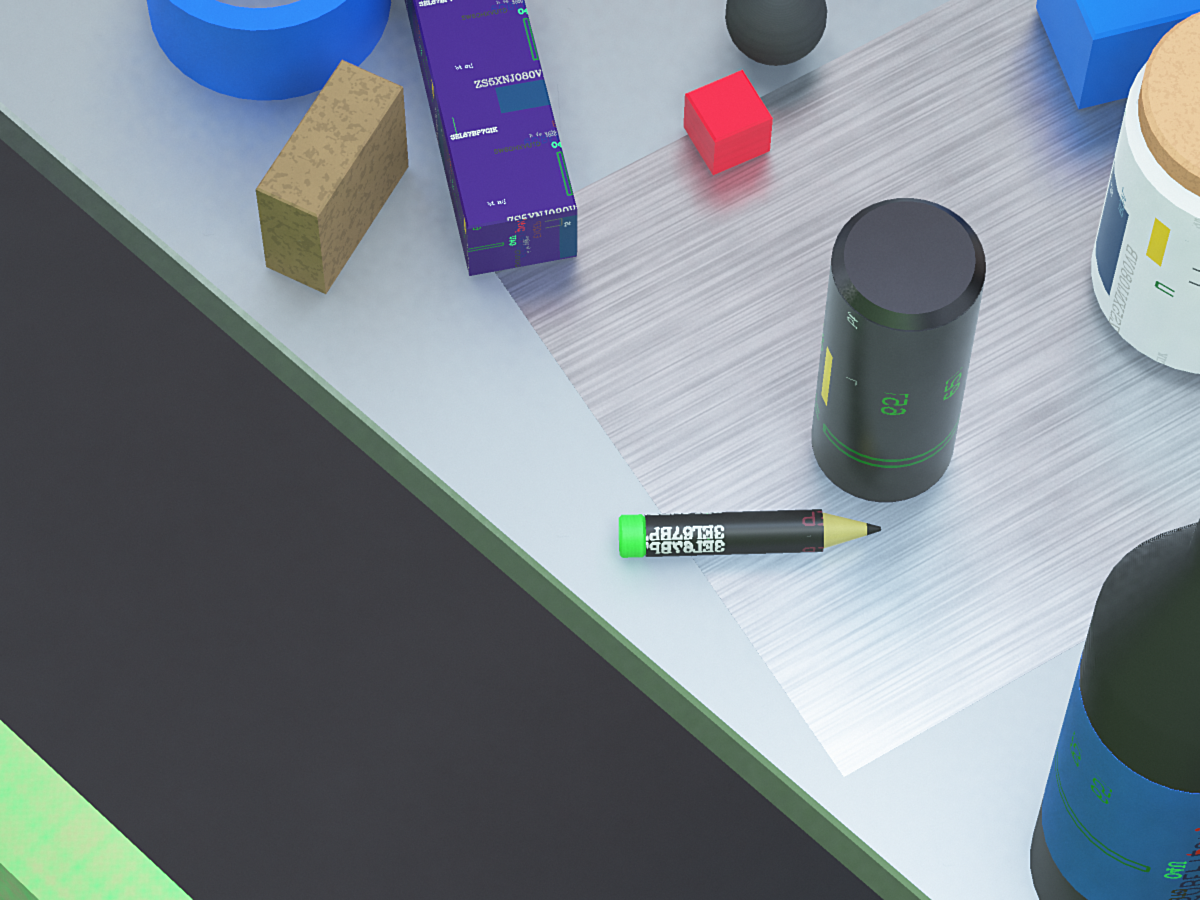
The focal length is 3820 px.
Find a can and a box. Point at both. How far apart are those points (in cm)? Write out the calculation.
Can: pixel (896, 348), depth ≈ 130.8 cm
Box: pixel (333, 176), depth ≈ 141.1 cm
Offset across the image ≈ 21.0 cm
Depth offset = 141.1 - 130.8 = 10.3 cm
Total distance = sqrt(offset across the image^2 + depth offset^2) = sqrt(21.0^2 + 10.3^2) = 23.4 cm
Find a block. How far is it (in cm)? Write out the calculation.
Pixel: (727, 122)
Opposite edges: (711, 83), (744, 161)
Size in pixels = sqrt((744 - 711)^2 + (161 - 83)^2) = 85 px
Physical size ≈ 3.3 cm
Depth = focal length * physical size / size in pixels = 3820 * 3.3 / 85 = 148.3 cm
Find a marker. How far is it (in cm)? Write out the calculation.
Pixel: (735, 533)
Opposite edges: (619, 536), (880, 528)
Size in pixels = sqrt((880 - 619)^2 + (536 - 528)^2) = 261 px
Physical size ≈ 9.6 cm
Depth = focal length * physical size / size in pixels = 3820 * 9.6 / 261 = 140.5 cm
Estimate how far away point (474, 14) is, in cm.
147.1
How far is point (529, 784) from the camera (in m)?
2.328
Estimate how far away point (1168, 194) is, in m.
1.347
